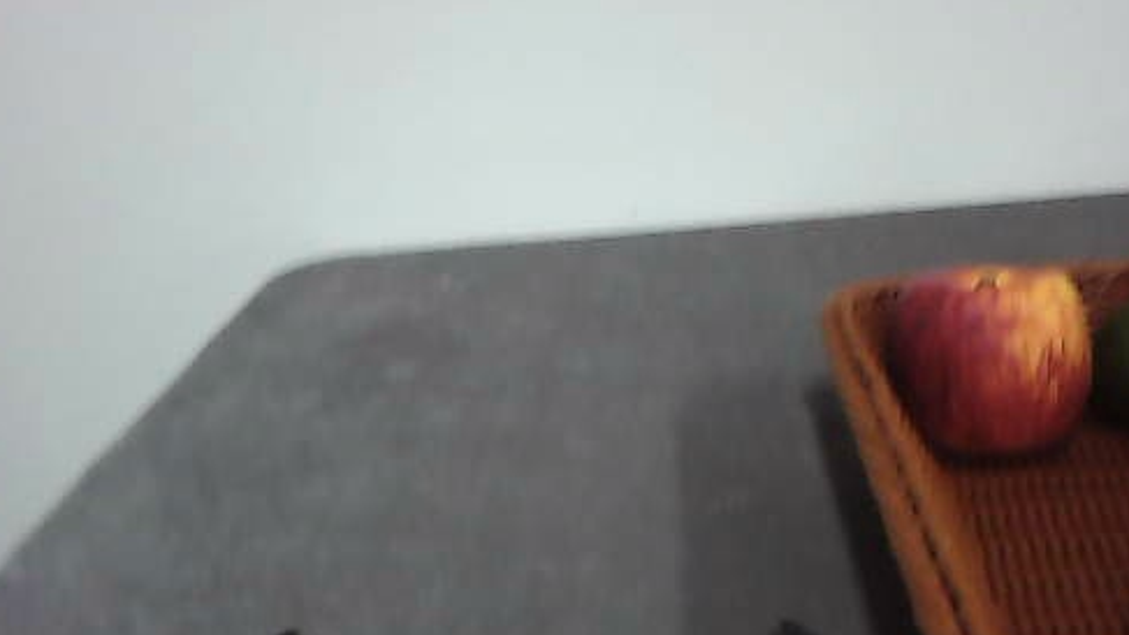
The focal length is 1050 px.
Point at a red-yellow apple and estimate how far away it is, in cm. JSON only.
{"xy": [993, 346], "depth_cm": 37.2}
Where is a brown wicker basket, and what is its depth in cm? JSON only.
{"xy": [1039, 564], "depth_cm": 34.6}
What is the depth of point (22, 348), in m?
0.797
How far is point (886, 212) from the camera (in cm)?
72.2
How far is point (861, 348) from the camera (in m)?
0.392
